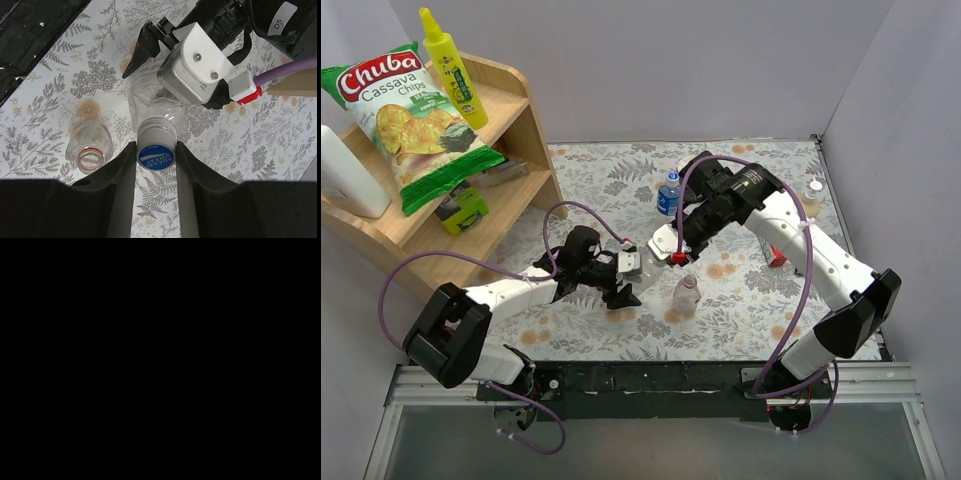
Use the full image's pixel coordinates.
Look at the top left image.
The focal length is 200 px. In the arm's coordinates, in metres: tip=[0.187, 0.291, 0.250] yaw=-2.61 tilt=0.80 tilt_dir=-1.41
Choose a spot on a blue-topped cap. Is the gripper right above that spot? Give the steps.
Blue-topped cap: pixel (156, 158)
Spot straight below the gripper: (157, 146)
Gap right in the picture ~ -0.006 m
Gap up in the picture ~ -0.004 m
Picture right, in the arm's axes = (cos(yaw), sin(yaw)) = (cos(-2.61), sin(-2.61)) = (-0.862, -0.507)
Picture up, in the arm's axes = (-sin(yaw), cos(yaw)) = (0.507, -0.862)
Move = gap right * picture right + gap up * picture up = -0.006 * (-0.862, -0.507) + (-0.004) * (0.507, -0.862) = (0.003, 0.006) m
New position = tip + move = (0.187, 0.291) + (0.003, 0.006) = (0.190, 0.297) m
Length of the move = sqrt(0.003**2 + 0.006**2) = 0.007 m
Lined up (within 0.02 m)? 0.007 < 0.02, so yes
